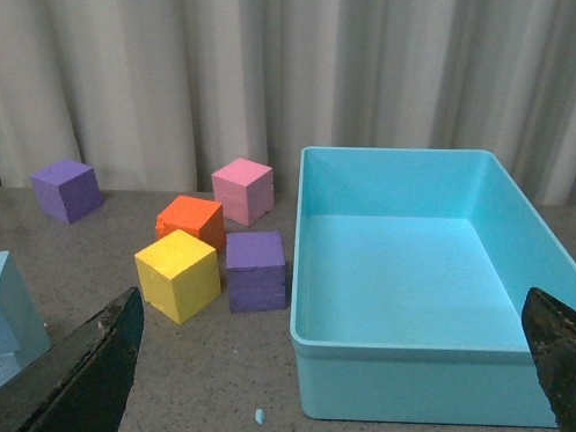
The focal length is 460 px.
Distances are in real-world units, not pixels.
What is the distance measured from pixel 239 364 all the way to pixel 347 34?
425 mm

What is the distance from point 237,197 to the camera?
61.6cm

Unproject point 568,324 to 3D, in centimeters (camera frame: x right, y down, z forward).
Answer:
(5.2, 2.0, 8.6)

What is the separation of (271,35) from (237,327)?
0.388 m

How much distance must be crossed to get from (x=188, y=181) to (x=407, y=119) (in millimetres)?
343

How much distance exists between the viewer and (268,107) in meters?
0.667

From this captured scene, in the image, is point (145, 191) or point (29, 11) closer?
point (29, 11)

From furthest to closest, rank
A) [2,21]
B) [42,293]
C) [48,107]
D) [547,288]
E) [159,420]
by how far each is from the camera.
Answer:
[48,107], [2,21], [42,293], [547,288], [159,420]

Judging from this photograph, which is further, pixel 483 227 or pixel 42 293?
pixel 483 227

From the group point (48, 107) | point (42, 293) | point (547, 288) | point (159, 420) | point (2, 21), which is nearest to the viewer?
point (159, 420)

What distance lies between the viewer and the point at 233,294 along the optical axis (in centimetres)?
47.2

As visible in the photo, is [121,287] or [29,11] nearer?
[121,287]

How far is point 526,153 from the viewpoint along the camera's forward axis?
694 millimetres

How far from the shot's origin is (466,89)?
0.661 metres

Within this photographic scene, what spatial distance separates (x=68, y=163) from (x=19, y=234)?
0.117m

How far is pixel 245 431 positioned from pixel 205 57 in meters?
0.470

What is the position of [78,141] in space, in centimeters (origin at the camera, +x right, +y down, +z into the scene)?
(-32.4, -11.5, 70.4)

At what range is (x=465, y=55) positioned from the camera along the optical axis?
62.8cm

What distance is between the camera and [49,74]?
622 millimetres

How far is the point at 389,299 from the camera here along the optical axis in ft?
1.640

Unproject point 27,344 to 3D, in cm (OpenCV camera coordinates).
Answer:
(-22.2, 10.9, 39.3)

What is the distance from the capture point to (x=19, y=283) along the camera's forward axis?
1.284 ft

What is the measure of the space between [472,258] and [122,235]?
44.4 cm
